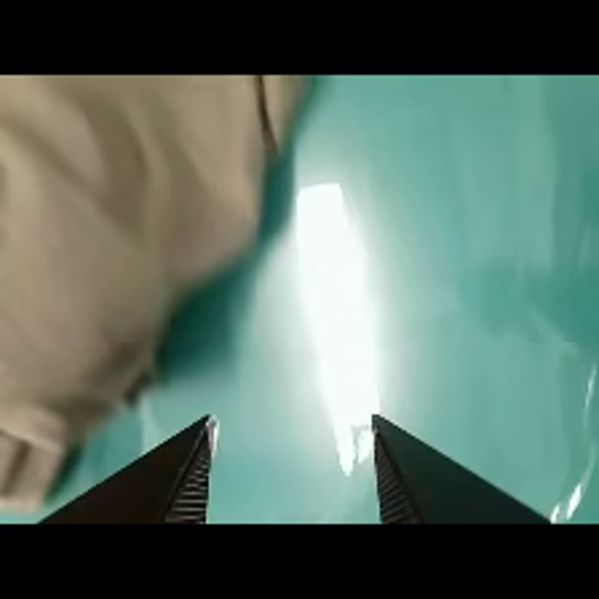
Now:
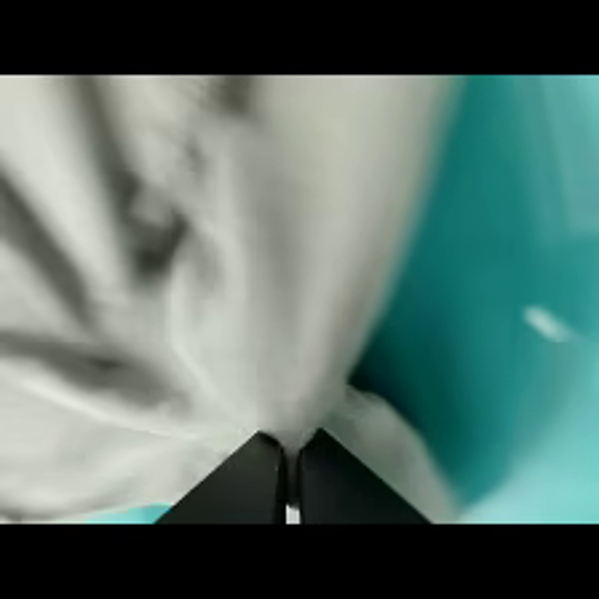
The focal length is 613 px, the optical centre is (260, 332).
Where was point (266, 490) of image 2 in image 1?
on the gripper
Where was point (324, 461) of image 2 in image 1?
on the gripper
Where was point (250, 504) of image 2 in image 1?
on the gripper
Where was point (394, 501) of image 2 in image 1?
on the gripper
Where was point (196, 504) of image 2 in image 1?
on the gripper
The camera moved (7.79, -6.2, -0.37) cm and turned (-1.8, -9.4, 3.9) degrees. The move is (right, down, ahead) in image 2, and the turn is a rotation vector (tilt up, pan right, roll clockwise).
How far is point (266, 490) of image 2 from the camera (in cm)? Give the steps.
In image 1: it moves with the camera, so can't triangulate
Estimated depth ~ 14.4 cm
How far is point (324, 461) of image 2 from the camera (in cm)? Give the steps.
In image 1: it moves with the camera, so can't triangulate
Estimated depth ~ 15.8 cm
